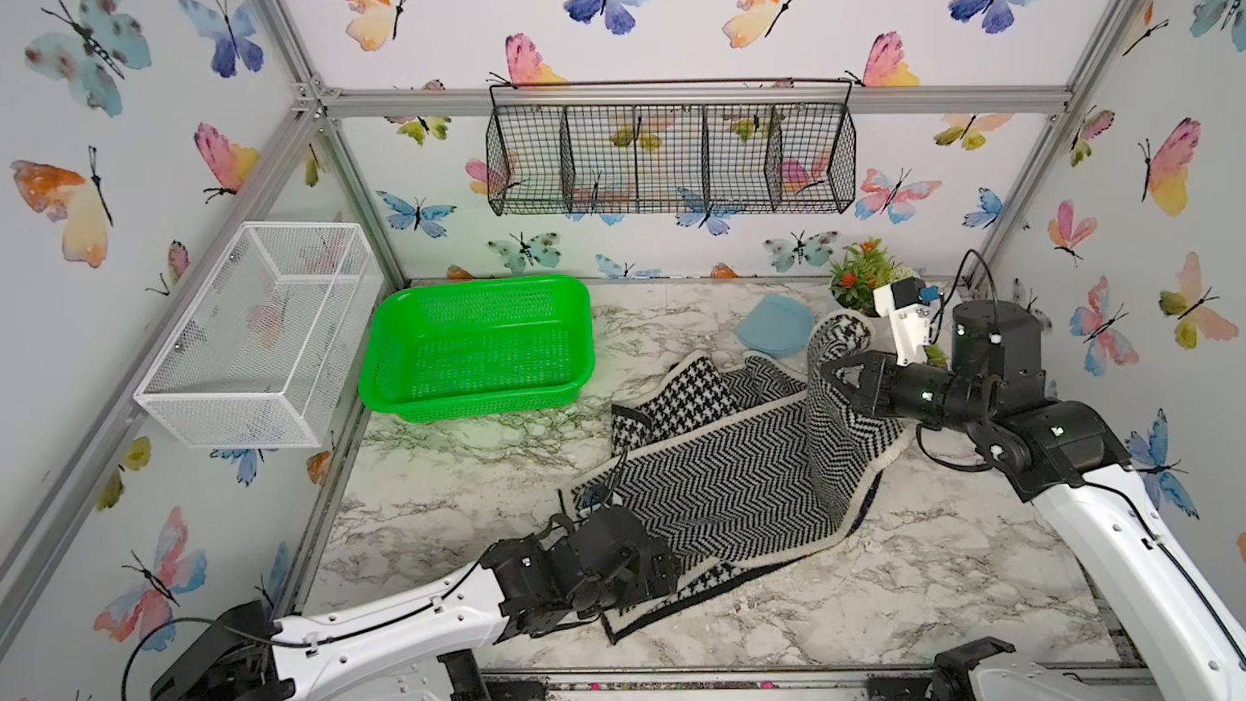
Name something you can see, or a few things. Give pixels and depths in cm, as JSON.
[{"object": "white wire mesh basket", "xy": [274, 323], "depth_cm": 77.9}, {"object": "green plastic basket", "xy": [442, 350], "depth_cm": 112.3}]
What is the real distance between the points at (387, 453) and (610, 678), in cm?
50.2
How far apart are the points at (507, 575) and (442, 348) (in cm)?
64.1
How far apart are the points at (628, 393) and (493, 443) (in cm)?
24.1
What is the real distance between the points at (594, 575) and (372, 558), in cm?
45.1
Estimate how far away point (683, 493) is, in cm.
91.7
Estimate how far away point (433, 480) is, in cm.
96.5
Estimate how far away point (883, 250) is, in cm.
105.0
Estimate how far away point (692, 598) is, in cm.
84.3
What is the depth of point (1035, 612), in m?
0.837
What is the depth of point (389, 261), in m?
1.198
